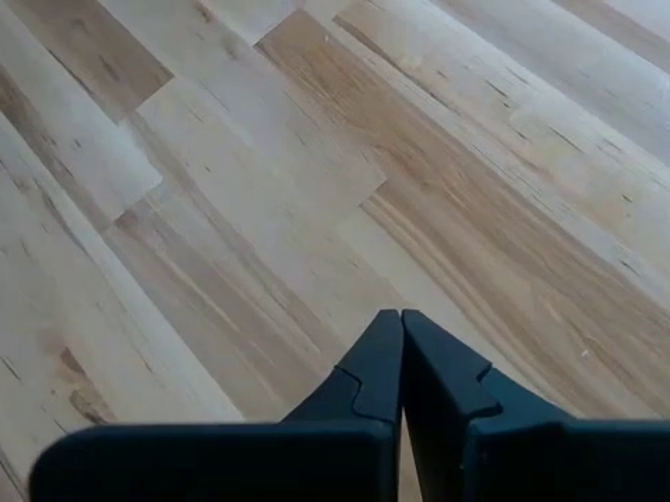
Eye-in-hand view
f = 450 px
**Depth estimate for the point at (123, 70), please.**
The point at (123, 70) sits about 10.9 inches away.

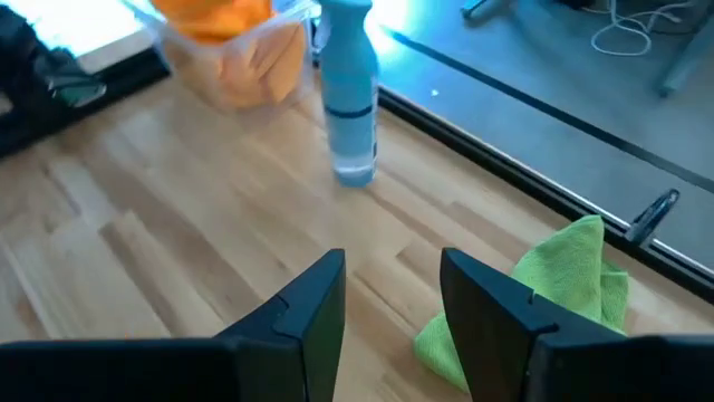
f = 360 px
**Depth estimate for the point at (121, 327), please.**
The point at (121, 327) sits about 14.8 inches away.

